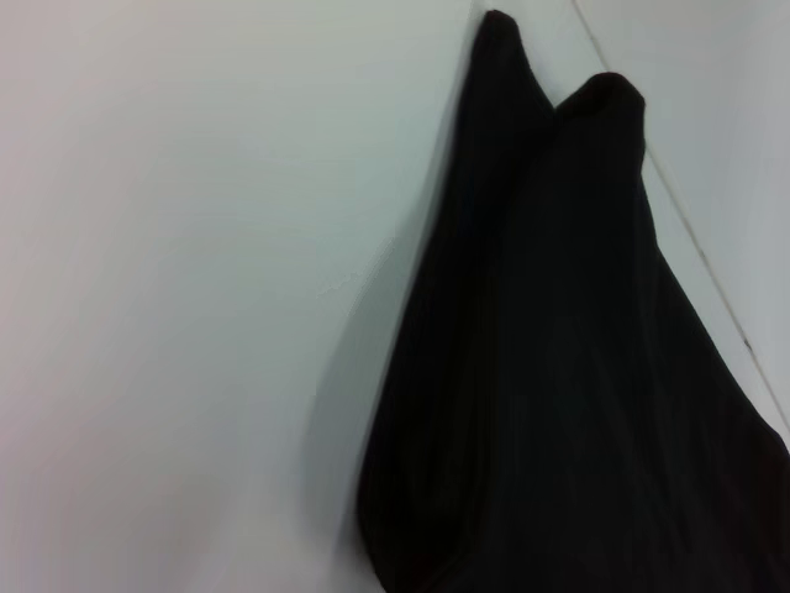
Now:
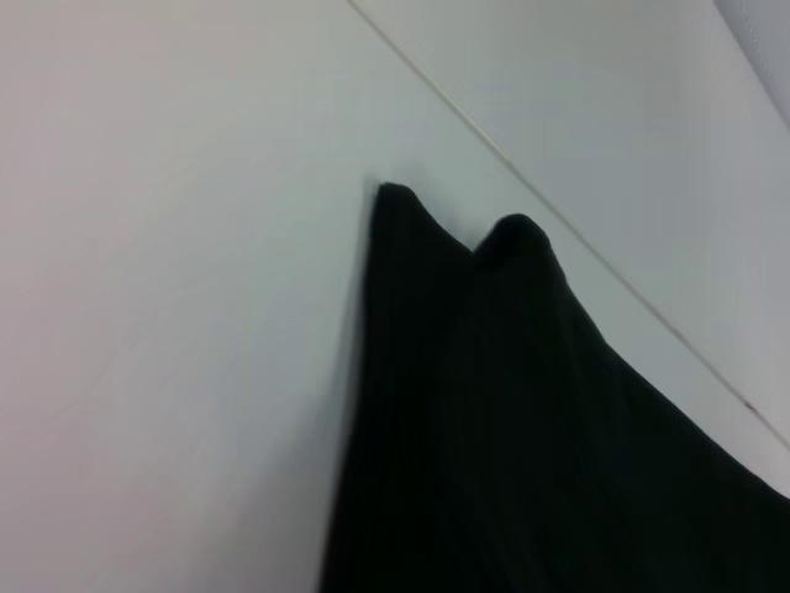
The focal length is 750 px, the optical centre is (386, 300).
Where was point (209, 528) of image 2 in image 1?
[311, 273]
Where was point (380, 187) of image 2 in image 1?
[487, 13]
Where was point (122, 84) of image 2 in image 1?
out of view
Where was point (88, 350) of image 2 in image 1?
[229, 66]
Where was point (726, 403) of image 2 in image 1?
[729, 333]
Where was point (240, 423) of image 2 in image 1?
[345, 189]
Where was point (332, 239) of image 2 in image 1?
[440, 47]
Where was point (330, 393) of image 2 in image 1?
[420, 193]
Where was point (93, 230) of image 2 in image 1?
out of view
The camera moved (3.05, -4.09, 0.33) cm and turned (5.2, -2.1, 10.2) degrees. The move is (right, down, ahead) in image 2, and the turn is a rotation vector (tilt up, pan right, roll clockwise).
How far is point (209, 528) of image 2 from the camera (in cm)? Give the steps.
In image 1: (311, 273)
Lens distortion: small
Corrected for the turn = (311, 273) rotated by (-5.2, 2.1, -10.2) degrees = (341, 352)
Shift in y = 352 - 528 = -176 px
Pixels from centre = 352 - 300 = 52 px
Depth = (focal length · move down - pixels from centre · move ahead) / shift = (750 · (-4.09) - 52 · 0.33) / (-176) = (-3067.5 - 17.16) / (-176) = -3084.66 / (-176) = 17.5 cm
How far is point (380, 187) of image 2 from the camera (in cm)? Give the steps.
In image 1: (487, 13)
Lens distortion: small
Corrected for the turn = (487, 13) rotated by (-5.2, 2.1, -10.2) degrees = (466, 72)
Shift in y = 72 - 187 = -115 px
Pixels from centre = 72 - 300 = -228 px
Depth = (focal length · move down - pixels from centre · move ahead) / shift = (750 · (-4.09) - (-228) · 0.33) / (-115) = (-3067.5 - (-75.24)) / (-115) = -2992.26 / (-115) = 26.0 cm
